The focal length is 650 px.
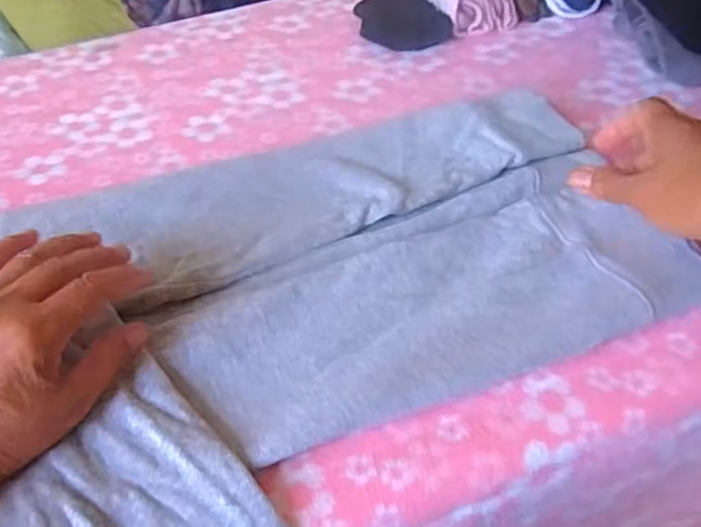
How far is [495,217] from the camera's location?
0.453m

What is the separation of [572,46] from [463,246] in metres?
0.344

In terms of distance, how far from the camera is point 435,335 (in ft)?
1.231

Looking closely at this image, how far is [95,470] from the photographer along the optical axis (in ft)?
1.005

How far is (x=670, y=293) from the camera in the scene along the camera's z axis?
39.4 cm

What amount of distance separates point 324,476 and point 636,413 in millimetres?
171

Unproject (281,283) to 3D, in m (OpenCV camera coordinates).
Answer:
(-0.045, 0.013, 0.410)

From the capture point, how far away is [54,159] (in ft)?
1.782

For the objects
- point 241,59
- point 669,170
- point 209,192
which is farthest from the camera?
point 241,59

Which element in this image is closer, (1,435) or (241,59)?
(1,435)

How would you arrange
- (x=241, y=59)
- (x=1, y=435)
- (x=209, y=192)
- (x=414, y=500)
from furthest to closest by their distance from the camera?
(x=241, y=59) > (x=209, y=192) > (x=414, y=500) > (x=1, y=435)

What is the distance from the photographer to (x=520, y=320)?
1.260 ft

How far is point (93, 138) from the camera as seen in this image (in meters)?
0.566

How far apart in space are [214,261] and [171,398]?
0.120m

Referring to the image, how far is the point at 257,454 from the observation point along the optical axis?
1.044ft

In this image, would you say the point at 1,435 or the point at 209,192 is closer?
the point at 1,435

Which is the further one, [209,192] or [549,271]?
[209,192]

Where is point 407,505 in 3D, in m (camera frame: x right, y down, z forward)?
(0.027, 0.120, 0.323)

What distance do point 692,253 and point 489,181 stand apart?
0.131 meters

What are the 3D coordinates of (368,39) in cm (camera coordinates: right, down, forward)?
(1.5, -22.8, 68.9)

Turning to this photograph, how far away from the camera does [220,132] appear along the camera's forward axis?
0.570m

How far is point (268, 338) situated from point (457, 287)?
0.394 ft

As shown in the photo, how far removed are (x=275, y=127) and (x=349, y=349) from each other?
0.271 meters
